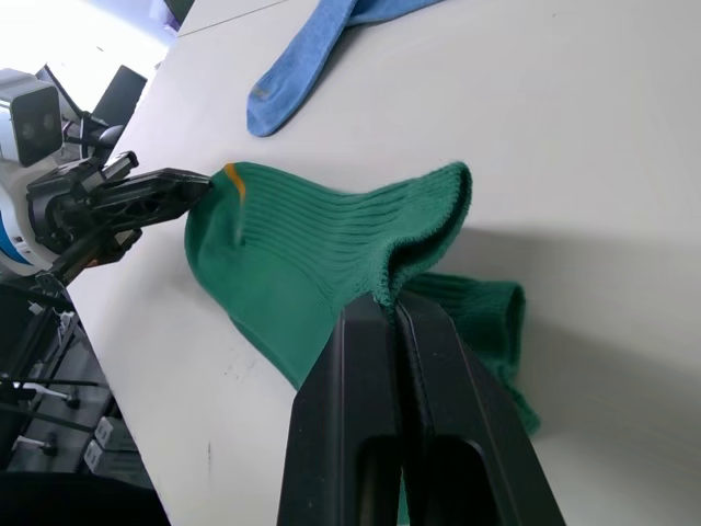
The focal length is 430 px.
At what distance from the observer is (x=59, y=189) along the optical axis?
248 mm

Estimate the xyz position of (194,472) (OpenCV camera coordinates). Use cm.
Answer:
(-9.1, 12.3, 25.1)

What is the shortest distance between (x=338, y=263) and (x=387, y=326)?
0.102m

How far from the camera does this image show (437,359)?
2.62 inches

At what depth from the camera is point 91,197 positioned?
0.256 meters

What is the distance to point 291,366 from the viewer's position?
19.9cm

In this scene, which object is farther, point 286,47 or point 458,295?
point 286,47

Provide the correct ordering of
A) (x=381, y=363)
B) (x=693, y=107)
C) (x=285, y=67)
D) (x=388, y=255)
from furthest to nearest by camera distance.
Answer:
(x=285, y=67) > (x=693, y=107) > (x=388, y=255) > (x=381, y=363)

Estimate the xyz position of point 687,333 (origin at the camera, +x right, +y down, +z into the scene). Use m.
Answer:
(0.101, 0.021, 0.126)

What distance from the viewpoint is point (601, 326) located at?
5.45 inches

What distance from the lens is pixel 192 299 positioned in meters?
0.324

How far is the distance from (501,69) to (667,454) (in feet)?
0.561

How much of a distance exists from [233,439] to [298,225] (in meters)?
0.126

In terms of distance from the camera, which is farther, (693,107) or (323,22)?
(323,22)

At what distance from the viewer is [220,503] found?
0.227 metres

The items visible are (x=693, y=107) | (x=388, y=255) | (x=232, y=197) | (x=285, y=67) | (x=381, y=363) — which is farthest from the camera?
(x=285, y=67)

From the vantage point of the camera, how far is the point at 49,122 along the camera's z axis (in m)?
0.266

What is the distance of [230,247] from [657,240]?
0.693 ft

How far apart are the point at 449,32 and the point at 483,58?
0.036 m

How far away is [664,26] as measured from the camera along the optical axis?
0.531 ft

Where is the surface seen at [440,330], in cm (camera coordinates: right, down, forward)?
(1.6, 1.1, 7.2)

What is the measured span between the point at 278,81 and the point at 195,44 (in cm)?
29.4

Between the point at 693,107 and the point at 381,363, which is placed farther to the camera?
the point at 693,107
